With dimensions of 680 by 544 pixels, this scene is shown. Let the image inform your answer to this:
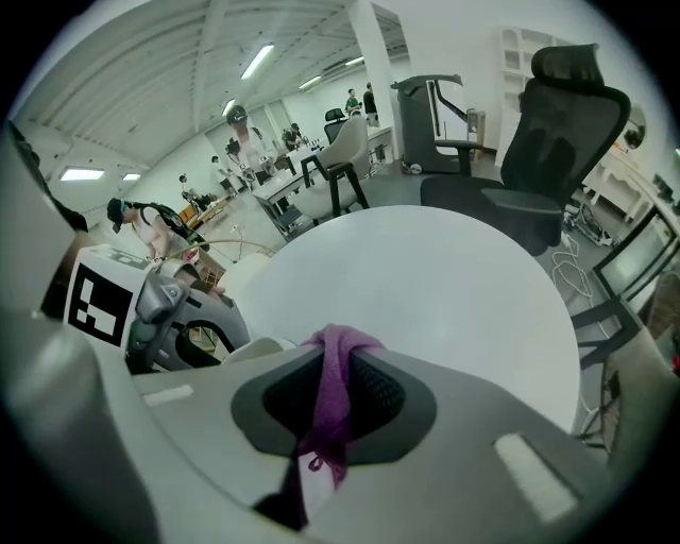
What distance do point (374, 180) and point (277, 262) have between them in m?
2.04

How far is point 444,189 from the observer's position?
2.133ft

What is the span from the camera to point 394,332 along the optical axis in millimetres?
169

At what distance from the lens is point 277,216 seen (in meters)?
1.42

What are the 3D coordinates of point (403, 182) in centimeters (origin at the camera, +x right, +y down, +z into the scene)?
(73.2, -96.8, 167.4)

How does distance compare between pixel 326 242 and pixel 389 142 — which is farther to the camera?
pixel 389 142

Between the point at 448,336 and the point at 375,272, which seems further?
the point at 375,272

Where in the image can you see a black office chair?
(553, 116)

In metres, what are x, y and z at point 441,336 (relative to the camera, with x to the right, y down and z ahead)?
(0.108, 0.074, 0.147)

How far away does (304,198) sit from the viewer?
3.186 ft

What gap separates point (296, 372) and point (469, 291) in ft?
0.65

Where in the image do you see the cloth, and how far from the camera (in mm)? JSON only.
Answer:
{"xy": [337, 381], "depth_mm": 84}

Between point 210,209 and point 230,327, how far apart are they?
495.0 cm

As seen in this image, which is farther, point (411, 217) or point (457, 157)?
point (457, 157)

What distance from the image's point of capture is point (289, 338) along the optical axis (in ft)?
0.68

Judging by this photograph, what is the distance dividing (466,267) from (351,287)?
15.8 cm

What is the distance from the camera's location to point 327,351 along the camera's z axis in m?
0.09

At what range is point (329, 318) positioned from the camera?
8.17 inches

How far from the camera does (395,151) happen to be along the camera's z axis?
2021 mm
